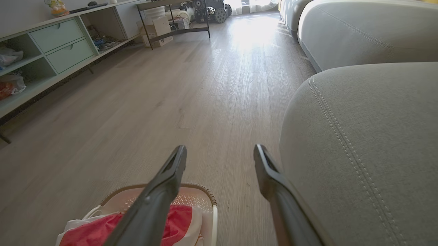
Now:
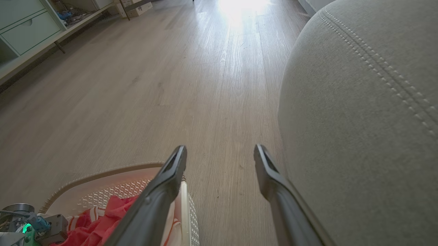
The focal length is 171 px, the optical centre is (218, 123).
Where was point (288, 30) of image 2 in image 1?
[291, 72]
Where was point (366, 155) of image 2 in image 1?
[324, 172]
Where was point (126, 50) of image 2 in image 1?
[149, 76]
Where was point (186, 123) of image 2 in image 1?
[203, 145]
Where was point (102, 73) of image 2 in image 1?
[128, 95]
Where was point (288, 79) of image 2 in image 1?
[287, 120]
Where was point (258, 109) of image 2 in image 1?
[263, 138]
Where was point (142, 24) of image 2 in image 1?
[163, 54]
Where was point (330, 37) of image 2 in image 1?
[312, 101]
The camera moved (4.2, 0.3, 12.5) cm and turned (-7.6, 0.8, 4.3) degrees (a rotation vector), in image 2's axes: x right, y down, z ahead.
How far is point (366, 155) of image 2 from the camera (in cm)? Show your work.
Same point in image 1: (324, 172)
Lens distortion: small
Corrected for the turn = (324, 172) rotated by (7.6, -0.8, -4.3) degrees = (321, 140)
Parallax in x = 321 - 366 = -45 px
Pixels from centre = 321 - 218 = 103 px
Depth = (focal length × move right - pixels from centre × move ahead) / parallax = (171 × 4.2 - 103 × 12.5) / (-45) = (718.2 - 1287.5) / (-45) = -569.3 / (-45) = 12.7 cm
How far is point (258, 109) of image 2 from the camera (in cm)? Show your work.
Same point in image 1: (263, 138)
Lens distortion: small
Corrected for the turn = (263, 138) rotated by (7.6, -0.8, -4.3) degrees = (261, 112)
Parallax in x = 261 - 258 = 3 px, too small to triangulate
Estimated depth ≈ 57.7 cm
